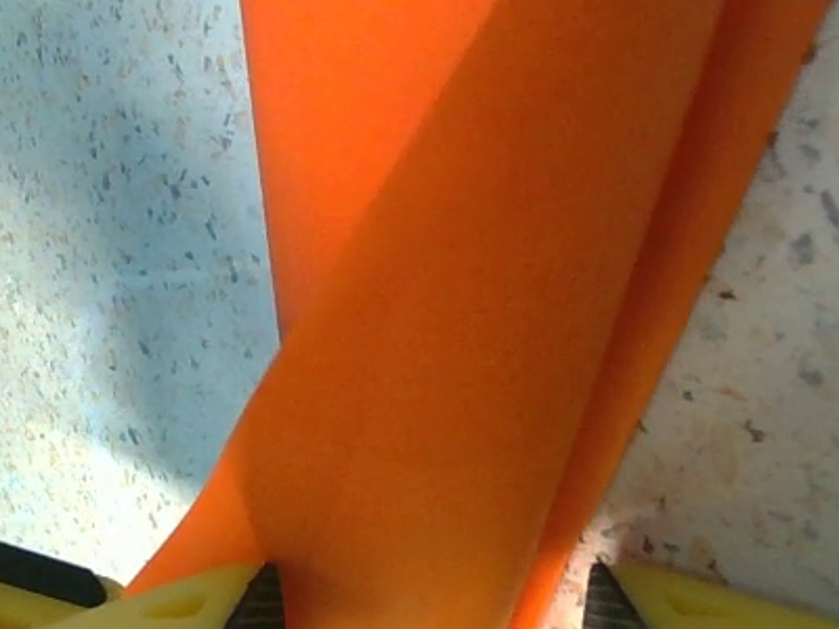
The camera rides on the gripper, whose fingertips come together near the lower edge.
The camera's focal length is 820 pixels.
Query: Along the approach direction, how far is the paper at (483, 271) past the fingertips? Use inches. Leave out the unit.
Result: 0.2
